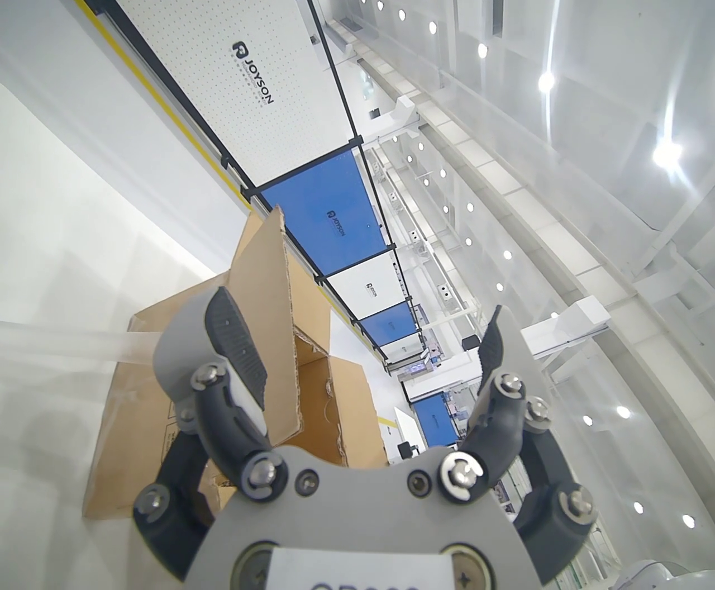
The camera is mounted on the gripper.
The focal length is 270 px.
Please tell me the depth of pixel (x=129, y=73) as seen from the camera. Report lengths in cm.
143.9 centimetres

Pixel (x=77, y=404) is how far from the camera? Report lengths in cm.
25.9 centimetres

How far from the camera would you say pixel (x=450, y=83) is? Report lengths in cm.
595.4 centimetres

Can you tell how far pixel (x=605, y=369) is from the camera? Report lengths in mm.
4614 millimetres

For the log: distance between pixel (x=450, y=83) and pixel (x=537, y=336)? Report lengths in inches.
233.3 inches

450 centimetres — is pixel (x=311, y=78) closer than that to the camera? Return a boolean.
true

